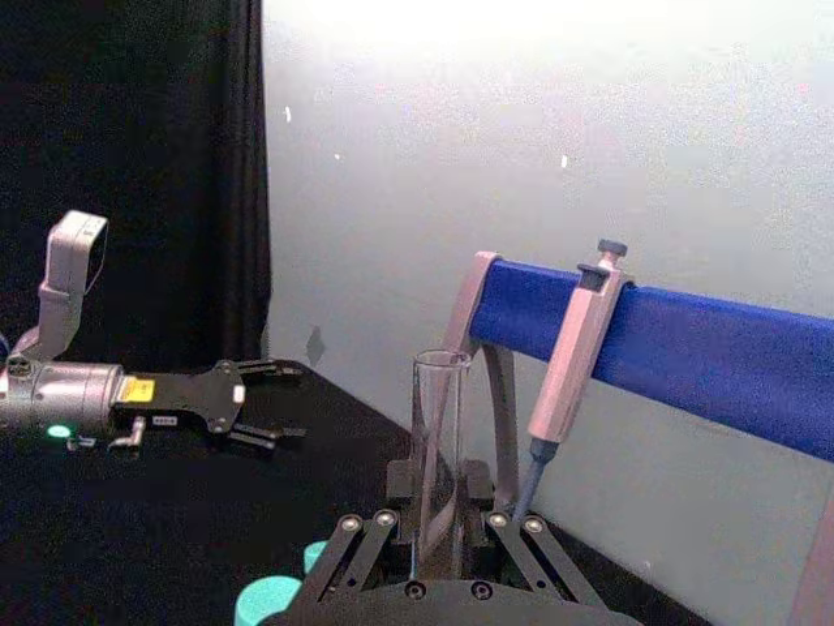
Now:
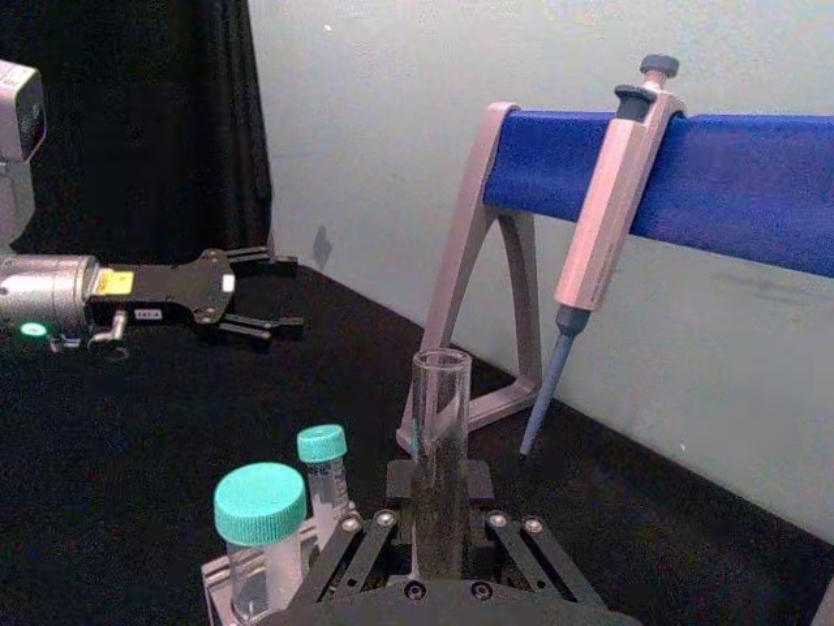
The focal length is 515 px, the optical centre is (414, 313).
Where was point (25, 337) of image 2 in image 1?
[50, 438]
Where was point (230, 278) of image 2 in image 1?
[240, 389]
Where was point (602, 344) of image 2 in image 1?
[574, 462]
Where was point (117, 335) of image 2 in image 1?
[136, 441]
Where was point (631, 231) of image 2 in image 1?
[592, 376]
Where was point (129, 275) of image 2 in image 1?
[150, 384]
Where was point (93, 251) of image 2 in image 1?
[95, 339]
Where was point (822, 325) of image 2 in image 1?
[760, 459]
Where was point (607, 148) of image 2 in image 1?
[572, 309]
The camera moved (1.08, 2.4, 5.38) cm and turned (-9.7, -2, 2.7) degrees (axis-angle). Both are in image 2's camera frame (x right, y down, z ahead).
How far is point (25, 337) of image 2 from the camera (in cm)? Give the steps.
Match in image 1: (50, 438)
Lens distortion: small
Without the rotation = (50, 438) rotated by (9.7, 2, -2.7) degrees = (90, 362)
Disparity in x = 90 − 25 = 65 px
Pixels from centre = 90 − 414 = -324 px
Depth = (focal length × move right − pixels from centre × move ahead) ÷ disparity = (515 × 1.08 − (-324) × 5.38) ÷ 65 = (556.2 − (-1743.12)) ÷ 65 = 2299.32 ÷ 65 = 35.4 cm
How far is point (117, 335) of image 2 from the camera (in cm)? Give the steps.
Match in image 1: (136, 441)
Lens distortion: small
Without the rotation = (136, 441) rotated by (9.7, 2, -2.7) degrees = (170, 362)
Disparity in x = 170 − 117 = 53 px
Pixels from centre = 170 − 414 = -244 px
Depth = (focal length × move right − pixels from centre × move ahead) ÷ disparity = (515 × 1.08 − (-244) × 5.38) ÷ 53 = (556.2 − (-1312.72)) ÷ 53 = 1868.92 ÷ 53 = 35.3 cm
